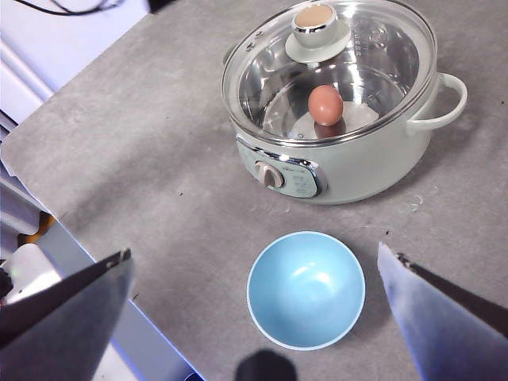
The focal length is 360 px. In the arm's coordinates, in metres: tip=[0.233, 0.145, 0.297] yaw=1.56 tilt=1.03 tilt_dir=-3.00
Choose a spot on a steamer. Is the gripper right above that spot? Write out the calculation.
Steamer: pixel (337, 104)
Spot straight below the gripper: below the image
Gap right in the image ≈ 0.054 m
Gap up in the image ≈ 0.288 m
Image right, in the arm's axes = (cos(yaw), sin(yaw)) = (cos(1.56), sin(1.56)) = (0.011, 1.000)
Image up, in the arm's axes = (-sin(yaw), cos(yaw)) = (-1.000, 0.011)
Move = gap right × image right + gap up × image up = 0.054 × (0.011, 1.000) + 0.288 × (-1.000, 0.011) = (-0.287, 0.057) m
Target = tip + move = (0.233, 0.145) + (-0.287, 0.057) = (-0.054, 0.202) m
Length of the move = √((-0.287)² + 0.057²) = 0.293 m
Lined up (within 0.02 m)? 0.293 ≥ 0.02, so no
